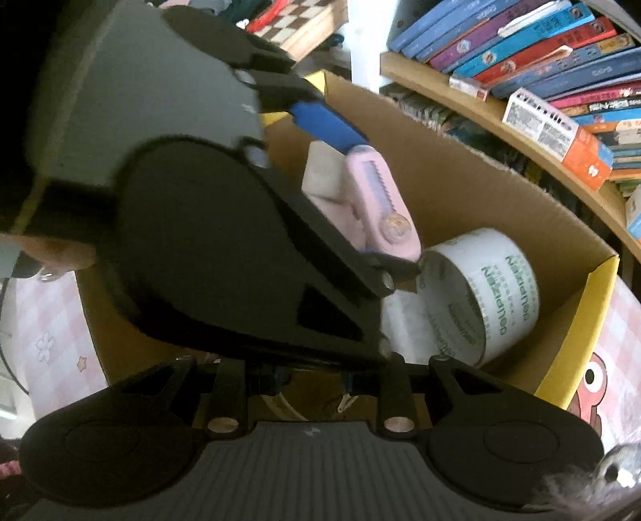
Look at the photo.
point (275, 287) or point (480, 51) in front: point (275, 287)
point (310, 429) observed depth (mm): 56
point (451, 160) distance from viewpoint (mm): 155
camera-to-point (205, 55) distance (mm): 71
farther object (point (326, 247) | point (528, 339)): point (528, 339)
3D dist point (275, 287) to point (326, 247) (mm): 26
distance point (205, 55) to point (528, 339) (mm): 223
